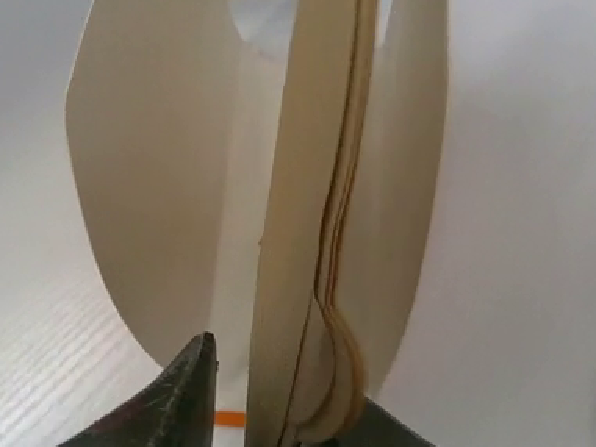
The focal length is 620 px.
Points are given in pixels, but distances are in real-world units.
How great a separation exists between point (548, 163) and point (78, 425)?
0.177 meters

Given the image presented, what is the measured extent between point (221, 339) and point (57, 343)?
0.053 metres

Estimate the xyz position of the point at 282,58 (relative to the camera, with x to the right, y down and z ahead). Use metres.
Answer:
(-0.006, -0.061, 0.234)

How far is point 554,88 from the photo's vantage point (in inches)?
9.03

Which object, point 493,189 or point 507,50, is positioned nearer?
point 493,189

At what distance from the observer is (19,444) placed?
17.8cm

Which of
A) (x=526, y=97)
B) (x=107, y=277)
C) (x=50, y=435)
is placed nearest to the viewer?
(x=50, y=435)

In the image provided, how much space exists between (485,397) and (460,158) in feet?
0.270

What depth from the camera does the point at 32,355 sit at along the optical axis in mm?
189

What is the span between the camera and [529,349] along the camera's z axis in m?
0.189

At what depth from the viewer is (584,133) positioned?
221 mm

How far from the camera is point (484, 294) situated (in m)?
0.197

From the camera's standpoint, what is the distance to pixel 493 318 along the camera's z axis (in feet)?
0.634

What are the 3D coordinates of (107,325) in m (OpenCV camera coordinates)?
(-0.062, 0.033, 0.193)

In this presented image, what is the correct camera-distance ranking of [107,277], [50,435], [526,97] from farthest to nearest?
[526,97]
[107,277]
[50,435]

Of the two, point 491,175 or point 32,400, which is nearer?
point 32,400

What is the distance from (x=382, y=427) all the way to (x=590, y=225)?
147mm

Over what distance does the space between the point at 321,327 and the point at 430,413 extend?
107mm

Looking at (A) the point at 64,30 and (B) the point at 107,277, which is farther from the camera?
(A) the point at 64,30

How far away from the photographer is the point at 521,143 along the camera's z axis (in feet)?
0.722

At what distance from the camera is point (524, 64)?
234 mm

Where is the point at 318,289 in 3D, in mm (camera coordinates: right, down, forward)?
(3, 10, 89)

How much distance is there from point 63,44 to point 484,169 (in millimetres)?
167
